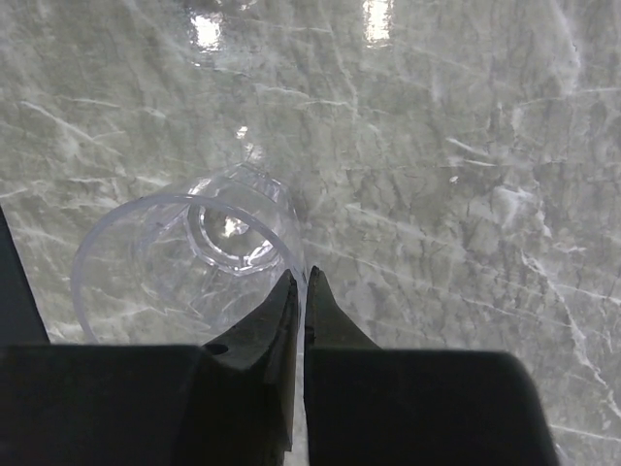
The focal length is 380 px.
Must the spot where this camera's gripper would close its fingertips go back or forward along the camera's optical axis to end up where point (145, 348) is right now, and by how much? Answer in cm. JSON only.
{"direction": "back", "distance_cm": 11.5}

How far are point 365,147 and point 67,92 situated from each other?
0.15 metres

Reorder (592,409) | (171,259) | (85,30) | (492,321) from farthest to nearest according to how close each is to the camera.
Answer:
(592,409)
(492,321)
(171,259)
(85,30)

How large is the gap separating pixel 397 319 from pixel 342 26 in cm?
17.0

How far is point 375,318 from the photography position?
242mm

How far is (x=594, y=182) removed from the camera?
0.685 feet

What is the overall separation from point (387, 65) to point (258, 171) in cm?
8.5

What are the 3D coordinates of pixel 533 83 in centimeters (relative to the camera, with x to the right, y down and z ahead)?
(10.8, -7.4, 18.9)

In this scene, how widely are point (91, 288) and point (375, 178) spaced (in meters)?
0.18

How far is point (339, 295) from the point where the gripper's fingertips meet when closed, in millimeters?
91

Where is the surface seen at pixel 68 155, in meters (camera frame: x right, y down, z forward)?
(-0.134, -0.040, 0.203)

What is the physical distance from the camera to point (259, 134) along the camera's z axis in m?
0.20

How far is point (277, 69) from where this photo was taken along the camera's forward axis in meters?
0.19

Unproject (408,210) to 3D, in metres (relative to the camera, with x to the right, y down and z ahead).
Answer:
(0.051, -0.012, 0.215)

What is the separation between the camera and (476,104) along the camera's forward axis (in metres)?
0.19

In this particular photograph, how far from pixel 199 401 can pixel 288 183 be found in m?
0.18

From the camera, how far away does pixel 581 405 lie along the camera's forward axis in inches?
10.68

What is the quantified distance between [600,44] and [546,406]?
0.773 ft

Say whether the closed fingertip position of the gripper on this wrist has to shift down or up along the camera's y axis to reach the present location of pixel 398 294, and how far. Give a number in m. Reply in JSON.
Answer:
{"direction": "down", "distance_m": 0.021}

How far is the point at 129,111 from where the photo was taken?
0.20 m

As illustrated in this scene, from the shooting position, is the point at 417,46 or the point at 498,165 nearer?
the point at 417,46

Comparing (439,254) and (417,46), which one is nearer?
(417,46)

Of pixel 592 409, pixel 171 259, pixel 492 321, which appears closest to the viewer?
pixel 171 259

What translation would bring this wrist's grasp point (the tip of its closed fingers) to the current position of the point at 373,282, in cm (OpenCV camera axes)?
(3.9, 1.3, 8.3)

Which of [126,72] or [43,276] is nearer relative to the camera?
[126,72]

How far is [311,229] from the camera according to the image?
219 mm

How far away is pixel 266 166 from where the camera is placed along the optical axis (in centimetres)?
20.5
